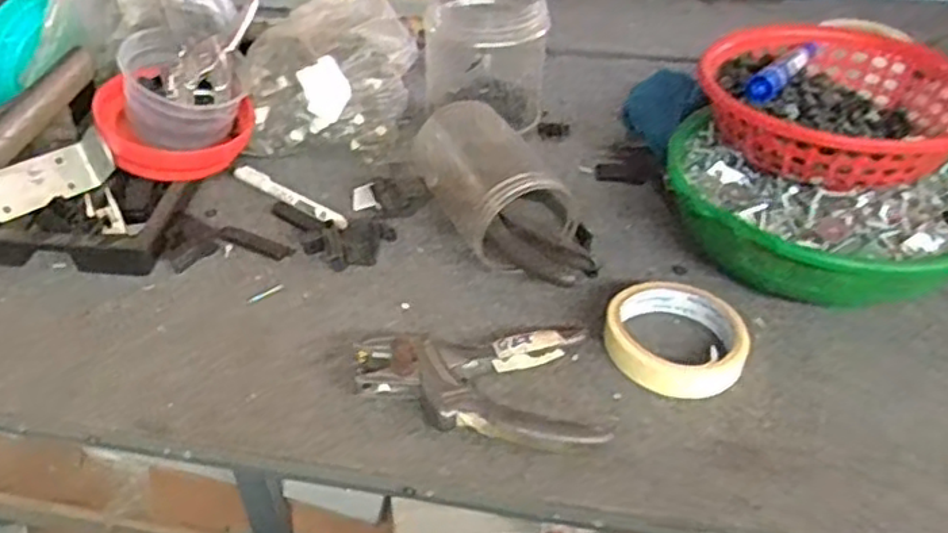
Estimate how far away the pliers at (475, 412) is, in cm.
54.0
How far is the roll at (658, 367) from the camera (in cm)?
56.8
